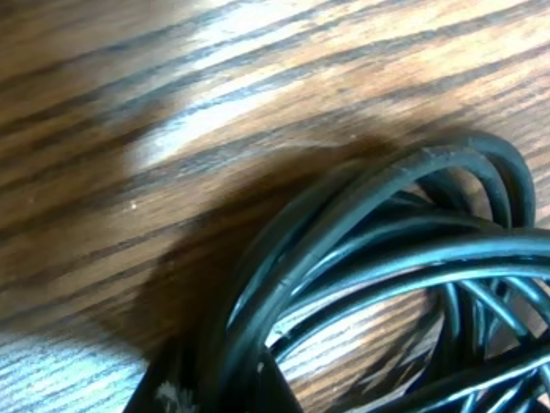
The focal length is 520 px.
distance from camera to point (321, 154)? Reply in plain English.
Maybe 0.094 m.

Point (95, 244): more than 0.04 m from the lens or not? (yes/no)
yes

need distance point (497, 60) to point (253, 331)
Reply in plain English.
I get 0.069 m.

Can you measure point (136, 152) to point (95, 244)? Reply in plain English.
0.017 m

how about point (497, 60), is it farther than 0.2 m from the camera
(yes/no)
no

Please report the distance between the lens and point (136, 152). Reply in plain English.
Close to 0.078 m.

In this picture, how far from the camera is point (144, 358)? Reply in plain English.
The depth is 0.098 m.

